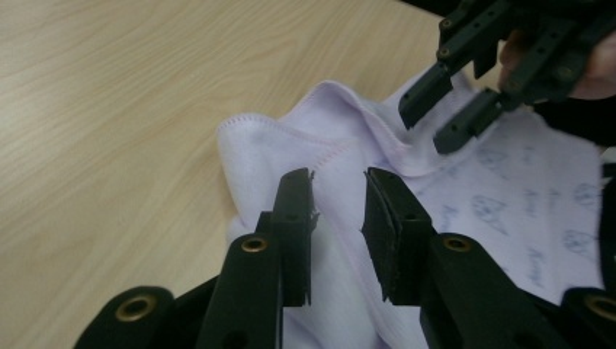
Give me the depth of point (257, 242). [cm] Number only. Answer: 7.3
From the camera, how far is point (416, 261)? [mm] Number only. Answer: 74
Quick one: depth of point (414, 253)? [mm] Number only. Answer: 74
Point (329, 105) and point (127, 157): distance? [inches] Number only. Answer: 5.5
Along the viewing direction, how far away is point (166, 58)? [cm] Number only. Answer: 25.8
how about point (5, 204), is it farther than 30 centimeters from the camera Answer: no
